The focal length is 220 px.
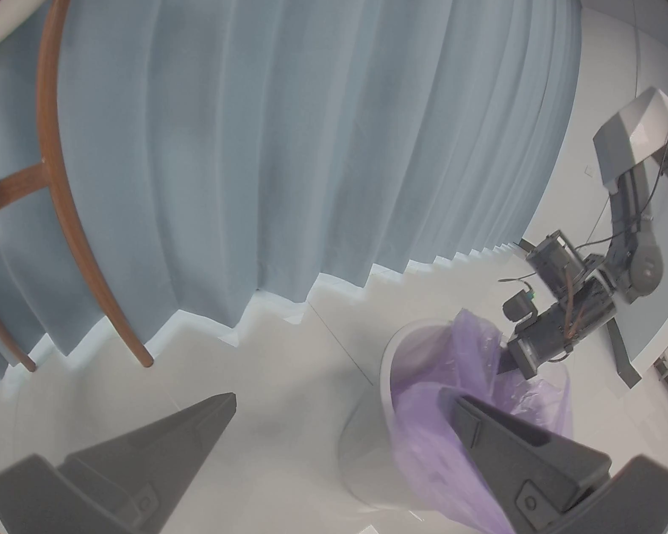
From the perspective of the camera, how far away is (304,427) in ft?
1.044

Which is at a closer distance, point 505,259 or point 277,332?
point 277,332

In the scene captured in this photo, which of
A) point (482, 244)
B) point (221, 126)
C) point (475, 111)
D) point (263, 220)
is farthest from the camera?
point (482, 244)

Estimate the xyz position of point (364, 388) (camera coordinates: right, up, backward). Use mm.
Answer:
(63, -246, -404)

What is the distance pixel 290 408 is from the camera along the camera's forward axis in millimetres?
344

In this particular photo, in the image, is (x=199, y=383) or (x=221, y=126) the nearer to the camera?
(x=221, y=126)

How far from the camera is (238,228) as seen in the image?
1.216 feet

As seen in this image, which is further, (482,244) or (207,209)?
(482,244)

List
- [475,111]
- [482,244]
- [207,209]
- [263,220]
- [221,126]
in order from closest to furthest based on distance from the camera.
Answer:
[221,126] < [207,209] < [263,220] < [475,111] < [482,244]

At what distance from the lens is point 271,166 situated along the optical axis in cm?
37.6

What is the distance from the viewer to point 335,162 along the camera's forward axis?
1.491 feet

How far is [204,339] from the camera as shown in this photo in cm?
42.4

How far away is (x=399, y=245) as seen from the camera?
0.712 metres

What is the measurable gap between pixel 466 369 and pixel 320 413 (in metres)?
0.273

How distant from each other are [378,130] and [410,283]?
20.21 inches

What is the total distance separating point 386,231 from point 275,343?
0.471 m

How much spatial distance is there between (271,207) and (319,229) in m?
0.108

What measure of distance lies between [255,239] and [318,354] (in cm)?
28.5

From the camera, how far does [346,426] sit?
329 mm

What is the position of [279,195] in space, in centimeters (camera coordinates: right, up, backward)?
(-10.4, 13.6, -40.4)

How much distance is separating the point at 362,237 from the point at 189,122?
448 millimetres

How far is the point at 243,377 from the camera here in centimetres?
37.6

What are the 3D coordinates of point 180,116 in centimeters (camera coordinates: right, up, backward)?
(-21.1, 21.4, -23.2)
